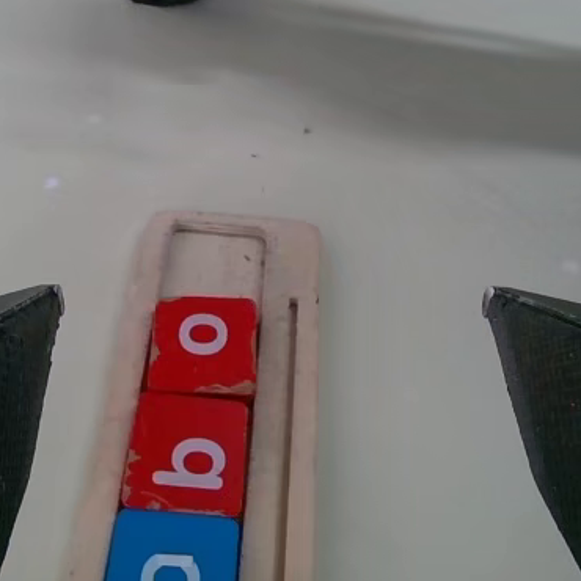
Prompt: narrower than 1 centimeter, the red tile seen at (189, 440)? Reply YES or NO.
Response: NO

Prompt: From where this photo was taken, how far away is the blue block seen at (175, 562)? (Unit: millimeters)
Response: 146 millimeters

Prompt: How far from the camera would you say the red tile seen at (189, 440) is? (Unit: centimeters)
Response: 16.3 centimeters

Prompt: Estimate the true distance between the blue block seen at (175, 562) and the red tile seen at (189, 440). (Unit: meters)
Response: 0.030 meters

